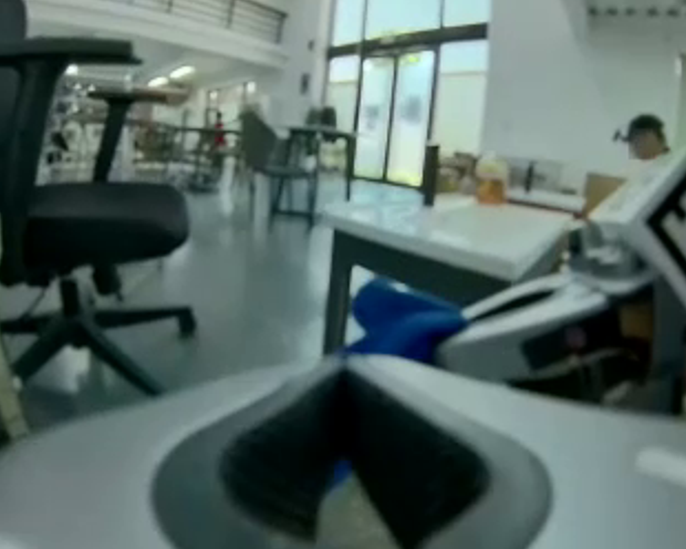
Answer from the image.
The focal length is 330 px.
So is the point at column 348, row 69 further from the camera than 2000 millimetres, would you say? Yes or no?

Yes.

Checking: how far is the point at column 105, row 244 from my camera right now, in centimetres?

46.9 centimetres from the camera.

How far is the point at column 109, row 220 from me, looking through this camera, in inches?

Roughly 18.5 inches from the viewpoint.

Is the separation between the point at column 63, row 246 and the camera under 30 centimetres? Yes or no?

No.

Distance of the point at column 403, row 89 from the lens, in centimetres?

Maybe 464.7 centimetres.

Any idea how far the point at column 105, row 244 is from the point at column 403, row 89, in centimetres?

Around 522.8 centimetres, point to point.

